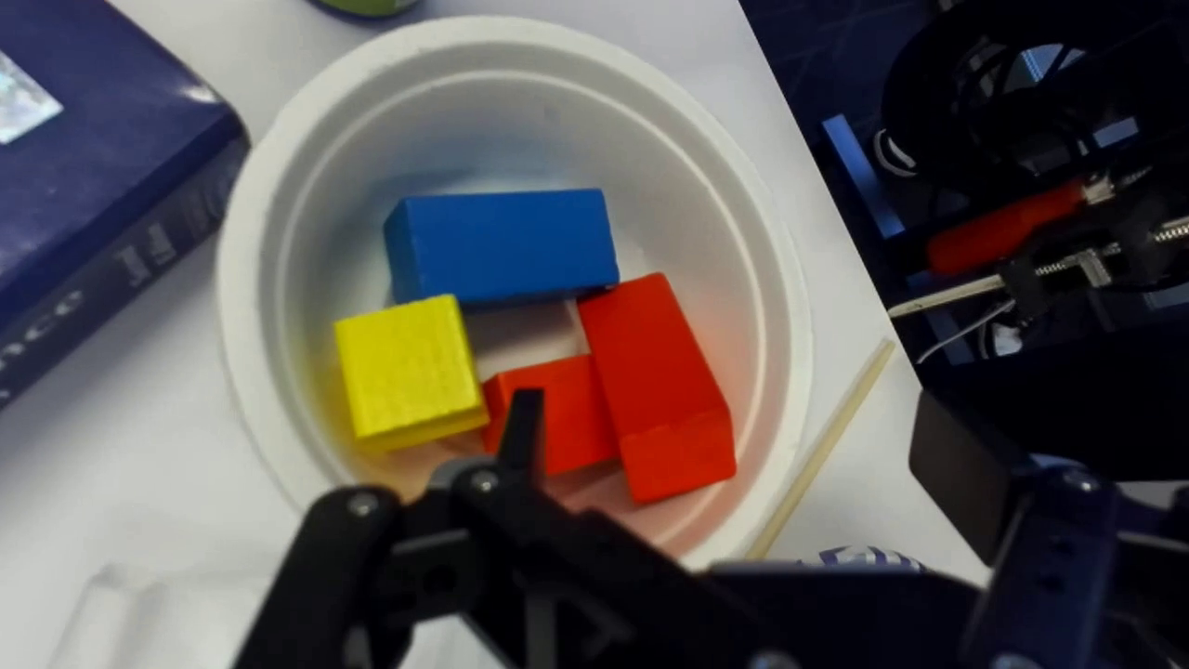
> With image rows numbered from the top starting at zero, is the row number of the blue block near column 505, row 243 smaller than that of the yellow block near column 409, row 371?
yes
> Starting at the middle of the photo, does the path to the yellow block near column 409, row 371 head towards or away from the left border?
towards
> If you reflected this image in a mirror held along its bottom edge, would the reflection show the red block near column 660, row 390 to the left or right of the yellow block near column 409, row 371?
right
